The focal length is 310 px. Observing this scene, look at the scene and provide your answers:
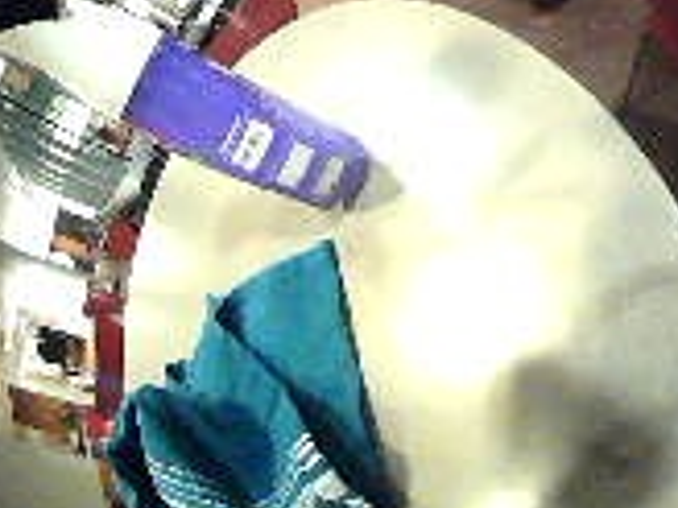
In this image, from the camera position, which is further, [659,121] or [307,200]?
[659,121]

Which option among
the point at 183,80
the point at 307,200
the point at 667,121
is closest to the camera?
the point at 183,80

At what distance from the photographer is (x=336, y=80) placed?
25.6 cm

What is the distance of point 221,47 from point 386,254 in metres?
0.855

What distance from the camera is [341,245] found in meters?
0.218

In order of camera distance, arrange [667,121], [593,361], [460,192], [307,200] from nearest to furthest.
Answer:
[593,361] < [460,192] < [307,200] < [667,121]

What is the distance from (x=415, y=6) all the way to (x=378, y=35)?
1.68 inches

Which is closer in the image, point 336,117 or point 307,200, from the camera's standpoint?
point 307,200

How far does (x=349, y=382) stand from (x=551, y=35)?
1222 mm

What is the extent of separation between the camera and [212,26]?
12.355ft

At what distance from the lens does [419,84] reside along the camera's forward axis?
7.22 inches

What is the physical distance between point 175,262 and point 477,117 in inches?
19.11

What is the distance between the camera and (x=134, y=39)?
111 mm

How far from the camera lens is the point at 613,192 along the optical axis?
0.098 m

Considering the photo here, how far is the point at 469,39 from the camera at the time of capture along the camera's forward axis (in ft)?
0.510

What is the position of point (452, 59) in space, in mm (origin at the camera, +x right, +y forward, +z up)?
(72, 164, 123)

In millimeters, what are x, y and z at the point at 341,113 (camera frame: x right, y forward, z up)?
(-1, 243, 116)

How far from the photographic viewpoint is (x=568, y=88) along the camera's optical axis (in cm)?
11.1

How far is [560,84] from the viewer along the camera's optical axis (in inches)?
4.47

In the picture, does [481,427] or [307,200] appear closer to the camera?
[481,427]

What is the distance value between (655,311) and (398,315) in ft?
0.408

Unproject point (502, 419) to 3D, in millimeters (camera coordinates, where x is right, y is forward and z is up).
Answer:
(68, 128, -81)

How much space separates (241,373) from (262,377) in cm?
2.6
